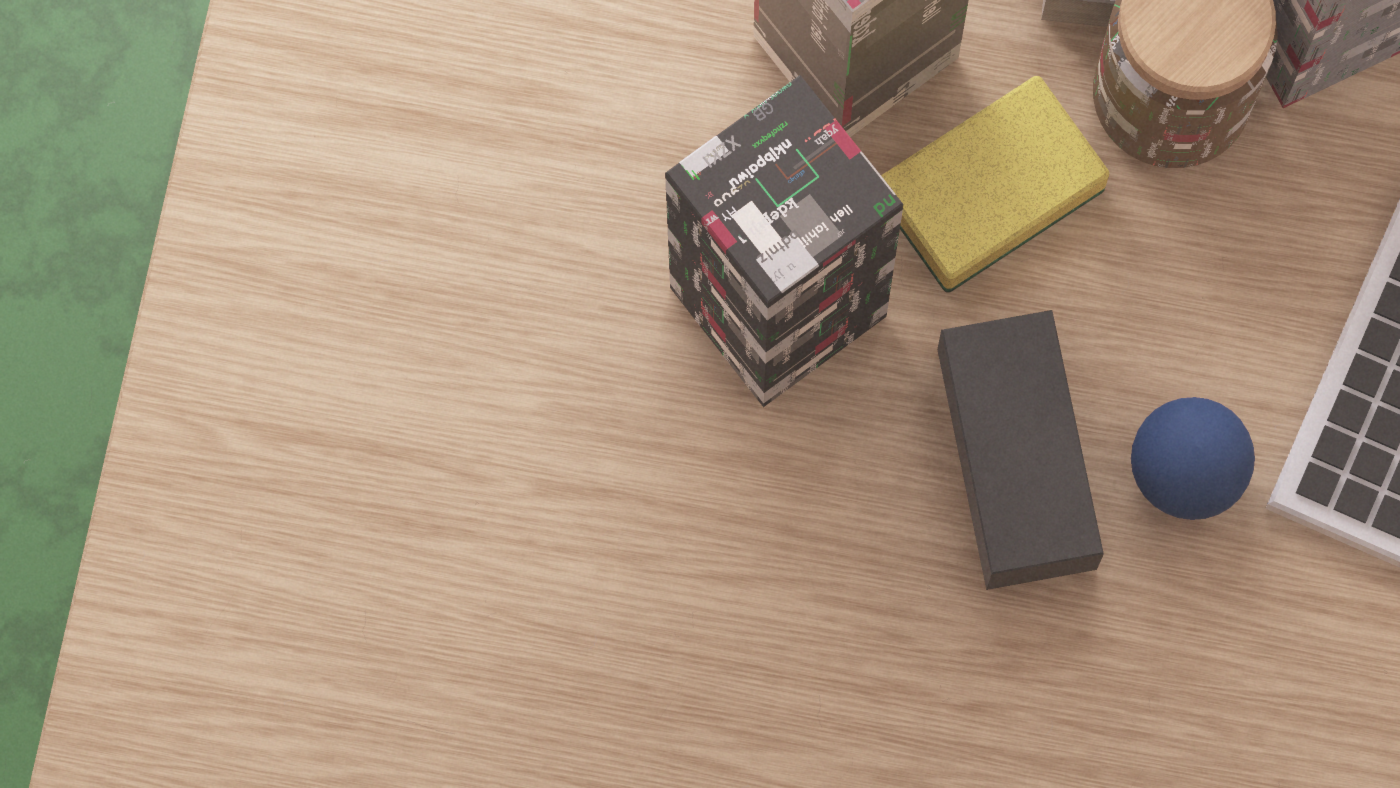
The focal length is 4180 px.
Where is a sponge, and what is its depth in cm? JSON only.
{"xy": [995, 183], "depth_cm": 196.3}
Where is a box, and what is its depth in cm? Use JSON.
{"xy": [1019, 450], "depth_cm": 192.1}
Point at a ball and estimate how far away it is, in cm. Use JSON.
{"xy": [1192, 458], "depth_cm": 190.2}
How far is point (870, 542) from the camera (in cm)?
195.0
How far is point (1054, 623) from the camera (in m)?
1.941
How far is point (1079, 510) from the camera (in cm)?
191.4
